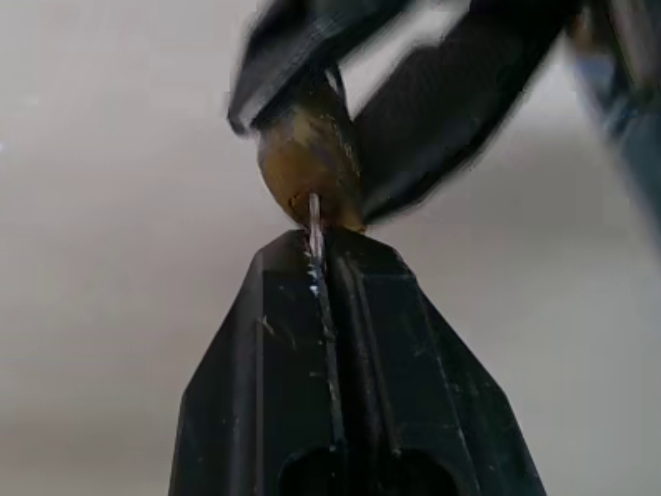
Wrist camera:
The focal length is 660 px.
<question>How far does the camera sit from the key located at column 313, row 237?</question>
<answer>Roughly 93 millimeters</answer>
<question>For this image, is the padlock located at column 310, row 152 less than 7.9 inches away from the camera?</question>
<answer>Yep</answer>
